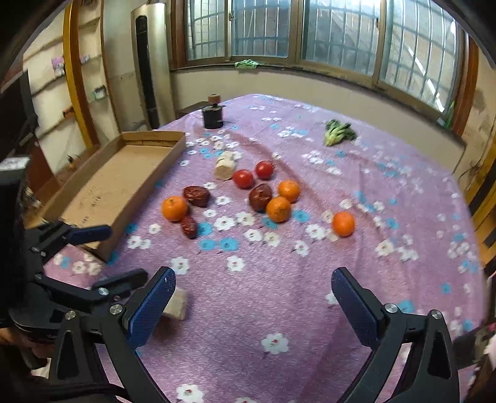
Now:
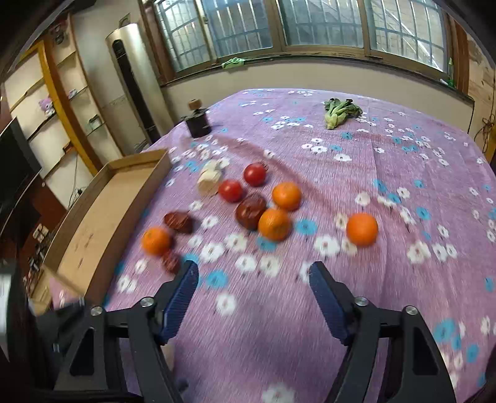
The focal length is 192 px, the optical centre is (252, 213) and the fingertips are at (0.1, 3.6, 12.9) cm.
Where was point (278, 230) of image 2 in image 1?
[282, 214]
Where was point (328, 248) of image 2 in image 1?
[316, 233]
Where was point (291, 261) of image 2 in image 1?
[288, 238]
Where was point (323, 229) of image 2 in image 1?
[314, 220]
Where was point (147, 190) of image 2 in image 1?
[165, 165]
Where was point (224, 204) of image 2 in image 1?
[236, 188]
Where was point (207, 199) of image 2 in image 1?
[220, 182]
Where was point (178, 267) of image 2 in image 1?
[195, 232]
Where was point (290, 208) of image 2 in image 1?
[290, 200]
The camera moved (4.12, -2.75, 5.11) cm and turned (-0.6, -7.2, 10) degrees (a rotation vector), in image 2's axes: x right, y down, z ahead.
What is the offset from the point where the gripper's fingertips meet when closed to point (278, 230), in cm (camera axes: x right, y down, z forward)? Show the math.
Match in image 1: (282, 214)
Lens distortion: small
Without the rotation = (282, 214) rotated by (0.6, 7.2, -10) degrees = (307, 204)
Parallax in x = 307 - 278 = 29 px
Pixels from centre = 307 - 252 = 55 px
Depth = (focal length * move right - pixels from centre * move ahead) / parallax = (192 * 4.12 - 55 * 5.11) / 29 = (791.04 - 281.05) / 29 = 509.99 / 29 = 17.6 cm
Right of the camera = (x - centre x) * depth / focal length = (278 - 252) * 17.6 / 192 = 2.4 cm
Down from the camera = (y - centre y) * depth / focal length = (230 - 213) * 17.6 / 192 = 1.6 cm
From the fingertips = (right, down, depth) - fingertips = (2.4, 1.6, 17.6) - (0.1, 3.6, 12.9) = (2.3, -2.0, 4.7) cm
Between the fingers? no
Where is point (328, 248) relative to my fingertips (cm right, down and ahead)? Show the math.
Match in image 1: (316, 233)
Lens distortion: small
Without the rotation = (316, 233) rotated by (0.6, 7.2, -10) degrees = (346, 218)
Parallax in y = 218 - 248 = -30 px
Pixels from centre = 218 - 213 = 5 px
Depth = (focal length * move down - pixels from centre * move ahead) / parallax = (192 * (-2.75) - 5 * 5.11) / (-30) = (-528 - 25.55) / (-30) = -553.55 / (-30) = 18.5 cm
Right of the camera ~ 7.8 cm
Down from the camera ~ 3.6 cm
From the fingertips = (right, down, depth) - fingertips = (7.8, 3.6, 18.5) - (0.1, 3.6, 12.9) = (7.7, 0.0, 5.6) cm
Between the fingers? no
